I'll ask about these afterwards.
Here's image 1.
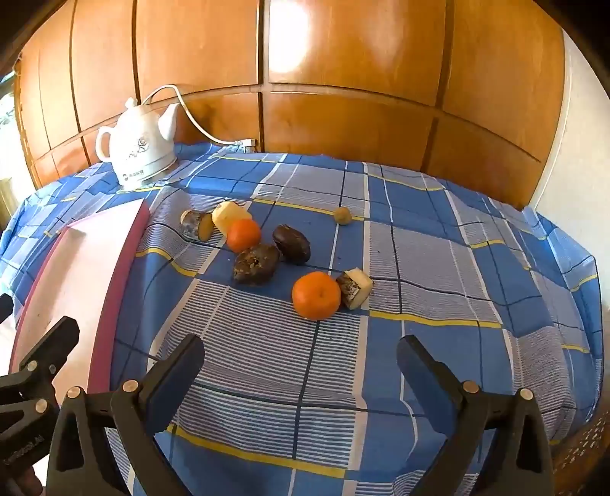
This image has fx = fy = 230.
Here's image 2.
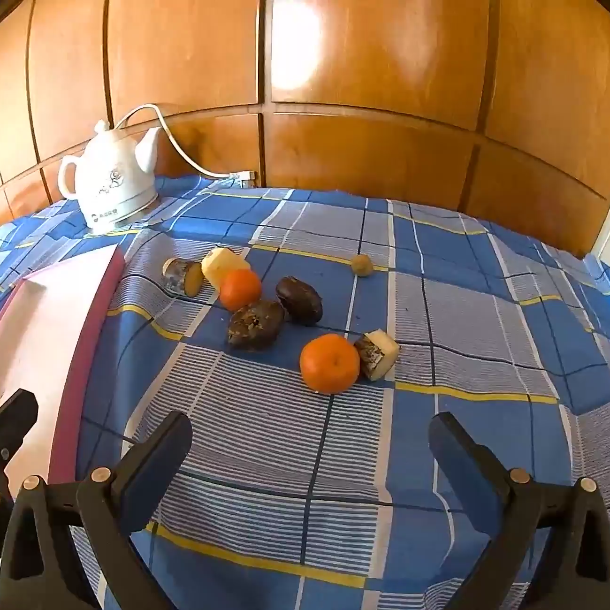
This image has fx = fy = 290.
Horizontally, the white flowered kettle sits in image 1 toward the left.
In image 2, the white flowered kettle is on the left.
